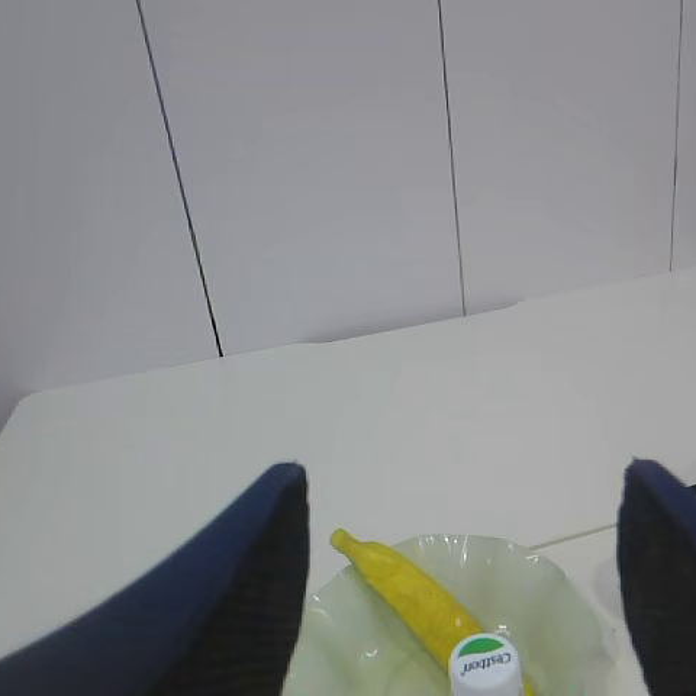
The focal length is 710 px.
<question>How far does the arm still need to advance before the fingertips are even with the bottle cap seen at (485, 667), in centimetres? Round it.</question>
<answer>14 centimetres</answer>
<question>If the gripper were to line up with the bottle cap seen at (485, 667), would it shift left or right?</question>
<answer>right</answer>
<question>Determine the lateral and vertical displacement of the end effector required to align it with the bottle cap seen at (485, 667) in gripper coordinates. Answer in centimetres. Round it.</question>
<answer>right by 1 centimetre, down by 18 centimetres</answer>
